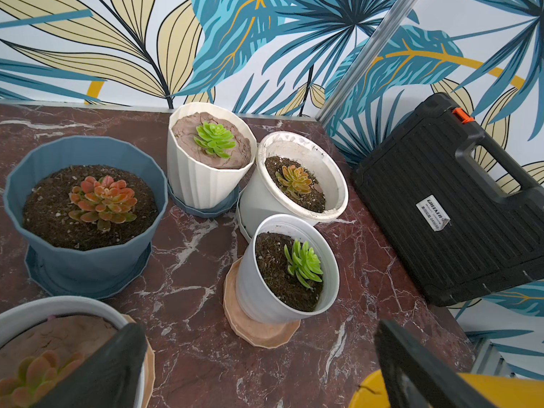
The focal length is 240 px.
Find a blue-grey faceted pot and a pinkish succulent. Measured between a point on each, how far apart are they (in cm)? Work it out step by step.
Blue-grey faceted pot: at (107, 263), depth ≈ 23.9 cm
Pinkish succulent: at (105, 200), depth ≈ 25.5 cm
Gap across the image ≈ 5.9 cm
Depth gap = 25.5 − 23.9 = 1.6 cm
Straight-line distance = √(gap across the image² + depth gap²) = √(5.9² + 1.6²) = 6.1 cm
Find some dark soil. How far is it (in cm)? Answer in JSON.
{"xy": [301, 297], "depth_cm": 31.8}
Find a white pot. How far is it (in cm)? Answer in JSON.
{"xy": [261, 305], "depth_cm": 29.3}
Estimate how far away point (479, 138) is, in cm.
47.4
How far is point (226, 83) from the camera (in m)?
0.588
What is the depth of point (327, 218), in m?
0.349
